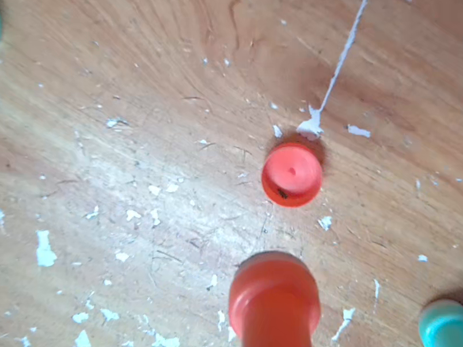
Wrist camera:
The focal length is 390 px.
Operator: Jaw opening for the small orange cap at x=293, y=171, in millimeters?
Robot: 26 mm
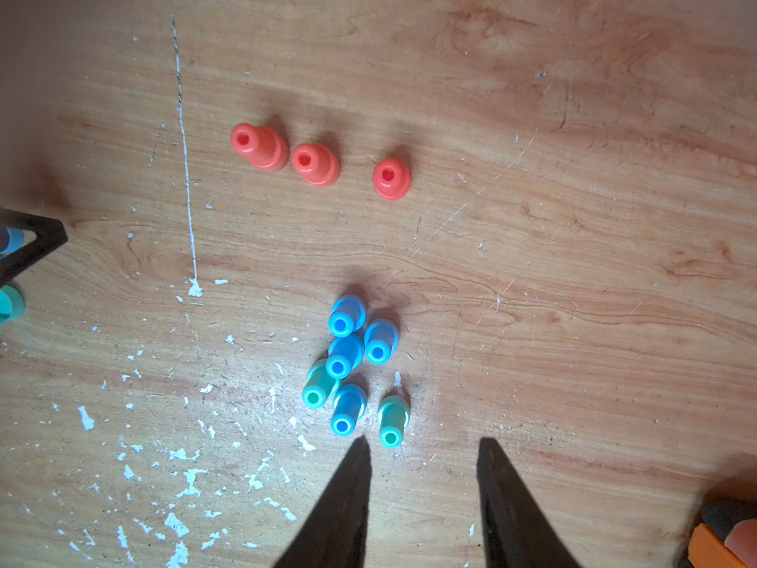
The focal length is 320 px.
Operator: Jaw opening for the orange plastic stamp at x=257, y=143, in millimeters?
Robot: 25 mm
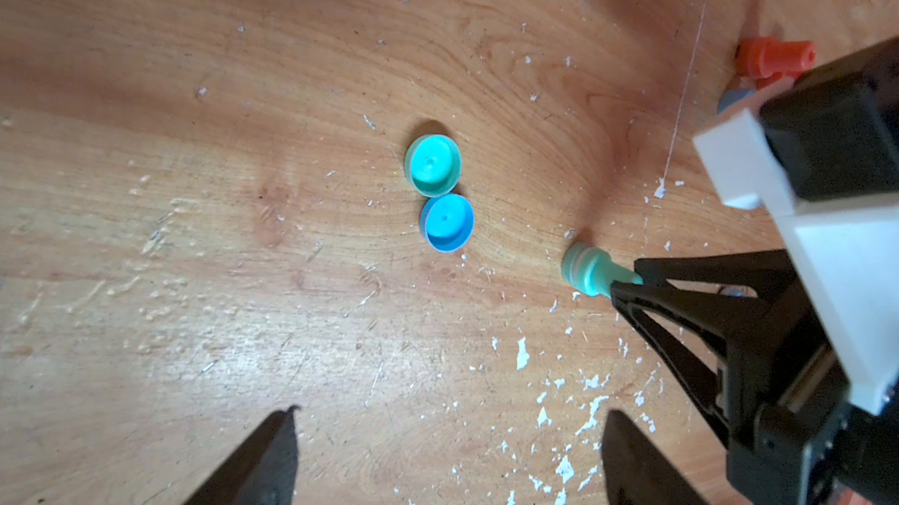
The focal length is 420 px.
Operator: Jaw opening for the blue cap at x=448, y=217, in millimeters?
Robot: 27 mm
